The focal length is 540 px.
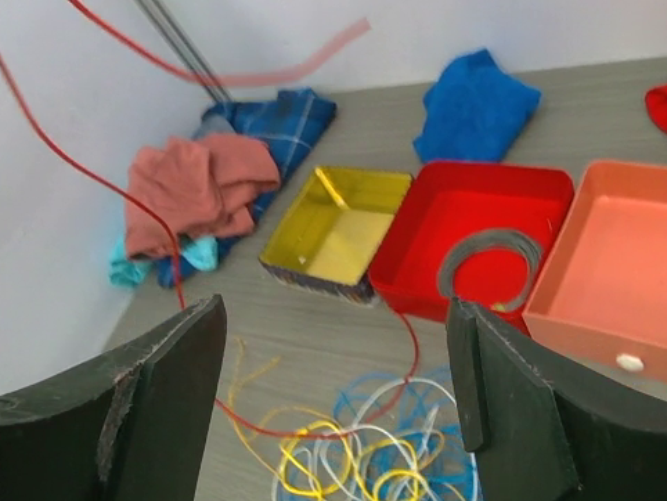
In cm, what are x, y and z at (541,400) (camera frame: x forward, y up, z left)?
(8.4, -2.4, -3.3)

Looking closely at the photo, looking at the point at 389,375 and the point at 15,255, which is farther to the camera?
the point at 15,255

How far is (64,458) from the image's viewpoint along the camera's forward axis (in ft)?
0.222

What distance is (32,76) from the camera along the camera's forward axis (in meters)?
0.795

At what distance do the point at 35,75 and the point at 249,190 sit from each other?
0.353m

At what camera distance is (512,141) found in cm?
68.9

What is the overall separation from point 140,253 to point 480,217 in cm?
50.1

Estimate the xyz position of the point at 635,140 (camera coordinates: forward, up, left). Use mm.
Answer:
(619, 128, -353)

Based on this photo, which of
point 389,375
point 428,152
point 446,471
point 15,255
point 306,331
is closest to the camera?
point 446,471

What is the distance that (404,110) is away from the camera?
2.752 ft

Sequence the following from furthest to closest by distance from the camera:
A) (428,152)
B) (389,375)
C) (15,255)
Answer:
(15,255)
(428,152)
(389,375)

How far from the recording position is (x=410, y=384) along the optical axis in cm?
57.1

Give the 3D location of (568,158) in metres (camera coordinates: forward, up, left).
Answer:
(0.649, 0.112, -0.285)

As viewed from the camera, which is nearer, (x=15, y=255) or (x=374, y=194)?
(x=374, y=194)

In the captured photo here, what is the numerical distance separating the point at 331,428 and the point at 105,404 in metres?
0.531

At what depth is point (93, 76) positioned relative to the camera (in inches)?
34.17

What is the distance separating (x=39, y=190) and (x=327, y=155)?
436 mm

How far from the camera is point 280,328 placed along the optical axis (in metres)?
0.696

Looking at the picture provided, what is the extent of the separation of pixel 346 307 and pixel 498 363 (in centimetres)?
56.2

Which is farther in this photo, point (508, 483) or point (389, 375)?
point (389, 375)

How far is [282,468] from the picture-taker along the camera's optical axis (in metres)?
0.579

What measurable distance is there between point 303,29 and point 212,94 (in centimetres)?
27.5

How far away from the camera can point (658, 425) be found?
2.54 inches
